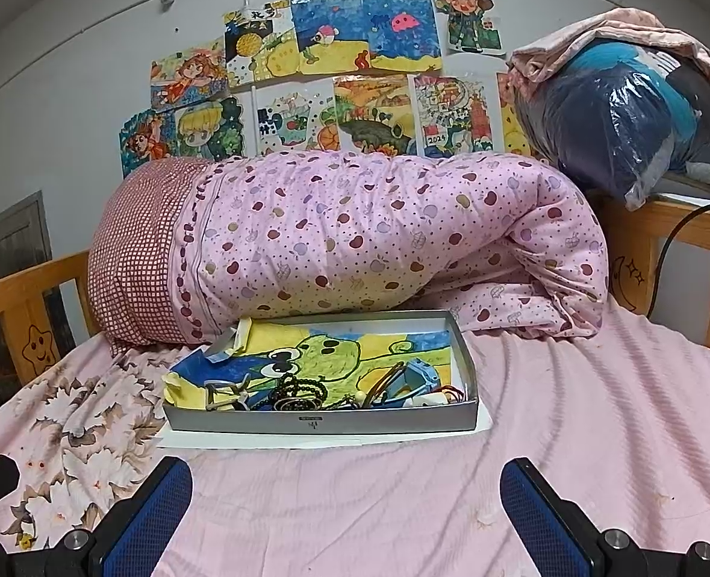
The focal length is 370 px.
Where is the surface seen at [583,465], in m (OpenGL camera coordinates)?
(0.190, -0.135, -0.234)

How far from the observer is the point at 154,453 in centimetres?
32.7

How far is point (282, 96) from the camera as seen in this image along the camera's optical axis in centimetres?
114.3

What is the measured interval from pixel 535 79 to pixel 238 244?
1.997ft

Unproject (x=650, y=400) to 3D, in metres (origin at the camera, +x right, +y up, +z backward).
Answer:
(0.311, -0.099, -0.283)

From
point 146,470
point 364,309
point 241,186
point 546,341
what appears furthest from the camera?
point 241,186

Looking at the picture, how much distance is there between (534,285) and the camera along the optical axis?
528 mm

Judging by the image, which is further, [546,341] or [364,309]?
[364,309]

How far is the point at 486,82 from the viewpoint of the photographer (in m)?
1.152

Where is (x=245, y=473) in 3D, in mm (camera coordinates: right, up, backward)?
(-100, -165, -295)

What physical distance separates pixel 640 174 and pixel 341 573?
0.598 meters

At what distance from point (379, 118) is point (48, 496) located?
1290 mm

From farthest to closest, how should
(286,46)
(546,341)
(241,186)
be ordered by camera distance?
1. (286,46)
2. (241,186)
3. (546,341)

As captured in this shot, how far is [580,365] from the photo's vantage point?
1.259 feet

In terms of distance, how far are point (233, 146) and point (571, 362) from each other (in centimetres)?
118.9

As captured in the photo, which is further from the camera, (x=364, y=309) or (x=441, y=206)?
(x=364, y=309)

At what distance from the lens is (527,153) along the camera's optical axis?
1.220m

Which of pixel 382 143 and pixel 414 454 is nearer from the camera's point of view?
pixel 414 454

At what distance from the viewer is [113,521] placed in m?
0.061

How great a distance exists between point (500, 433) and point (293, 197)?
18.04 inches

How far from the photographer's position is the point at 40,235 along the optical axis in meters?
1.182

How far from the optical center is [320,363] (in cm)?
49.8

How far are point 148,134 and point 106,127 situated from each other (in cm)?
21.5
